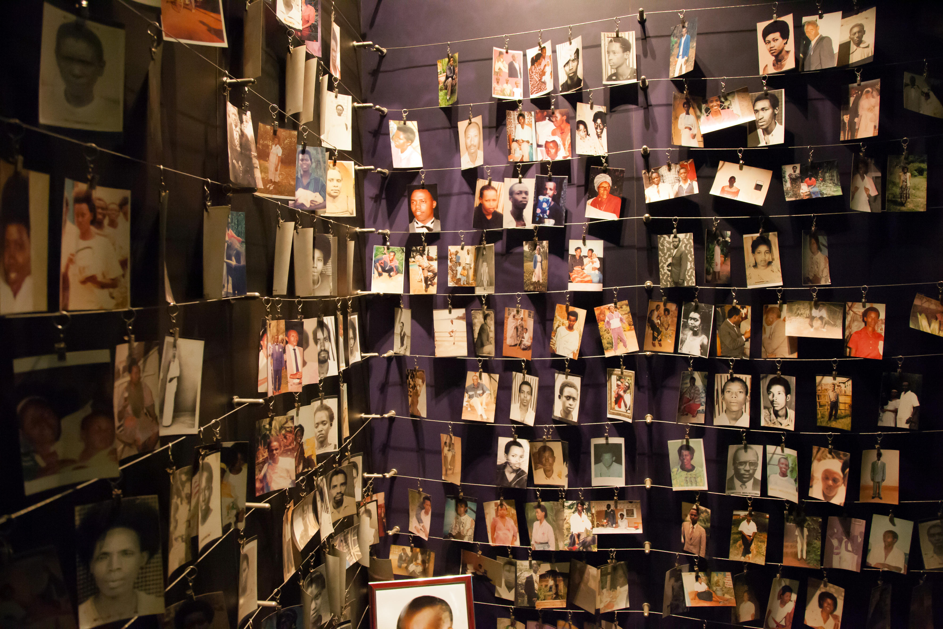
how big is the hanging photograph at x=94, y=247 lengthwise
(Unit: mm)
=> 146 mm end to end.
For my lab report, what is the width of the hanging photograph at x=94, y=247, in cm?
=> About 8.4 cm.
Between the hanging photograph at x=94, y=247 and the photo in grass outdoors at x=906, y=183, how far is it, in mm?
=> approx 1492 mm
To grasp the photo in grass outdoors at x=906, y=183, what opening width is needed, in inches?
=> 3.2 in
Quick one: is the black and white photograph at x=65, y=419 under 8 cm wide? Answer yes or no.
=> no
